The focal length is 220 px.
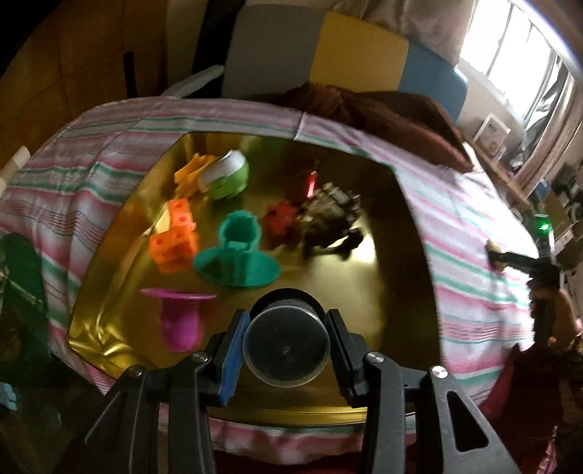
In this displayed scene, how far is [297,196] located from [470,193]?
1.698ft

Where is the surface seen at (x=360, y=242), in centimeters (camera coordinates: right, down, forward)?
(7.5, -1.1, 21.8)

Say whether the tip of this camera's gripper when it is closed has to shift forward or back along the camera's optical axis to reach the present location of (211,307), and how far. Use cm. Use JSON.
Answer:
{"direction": "forward", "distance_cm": 4.6}

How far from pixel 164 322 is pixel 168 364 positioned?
47 mm

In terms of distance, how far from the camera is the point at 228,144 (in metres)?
0.256

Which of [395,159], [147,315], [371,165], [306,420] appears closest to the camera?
[306,420]

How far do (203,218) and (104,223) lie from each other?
13.3 centimetres

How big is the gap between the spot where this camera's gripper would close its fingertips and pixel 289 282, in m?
0.071

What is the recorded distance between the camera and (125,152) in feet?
0.899

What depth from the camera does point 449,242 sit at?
0.939ft

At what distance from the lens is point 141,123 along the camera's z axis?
332 mm

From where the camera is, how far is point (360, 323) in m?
0.189

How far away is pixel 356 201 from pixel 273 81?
0.883 meters

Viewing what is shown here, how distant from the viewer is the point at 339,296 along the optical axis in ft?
0.660

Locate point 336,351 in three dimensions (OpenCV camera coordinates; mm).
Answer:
(20, 40, 84)

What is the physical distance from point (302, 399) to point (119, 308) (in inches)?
6.91

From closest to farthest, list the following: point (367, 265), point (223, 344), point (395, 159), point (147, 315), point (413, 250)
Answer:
1. point (223, 344)
2. point (147, 315)
3. point (413, 250)
4. point (367, 265)
5. point (395, 159)

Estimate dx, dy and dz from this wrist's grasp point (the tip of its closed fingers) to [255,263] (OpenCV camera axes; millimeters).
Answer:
(-27, -26, 62)

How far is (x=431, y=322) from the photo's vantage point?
0.487 feet

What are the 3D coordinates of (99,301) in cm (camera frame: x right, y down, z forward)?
(-15.9, 4.1, 13.7)

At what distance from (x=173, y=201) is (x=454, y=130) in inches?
27.65

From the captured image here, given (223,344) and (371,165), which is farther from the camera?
(371,165)

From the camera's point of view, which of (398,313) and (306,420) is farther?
(398,313)

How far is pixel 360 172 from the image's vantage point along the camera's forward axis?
265mm

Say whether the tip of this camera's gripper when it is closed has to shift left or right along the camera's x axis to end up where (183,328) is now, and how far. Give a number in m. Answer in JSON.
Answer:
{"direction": "left", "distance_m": 0.070}

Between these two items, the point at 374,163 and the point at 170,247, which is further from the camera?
the point at 374,163

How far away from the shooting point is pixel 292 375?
91mm
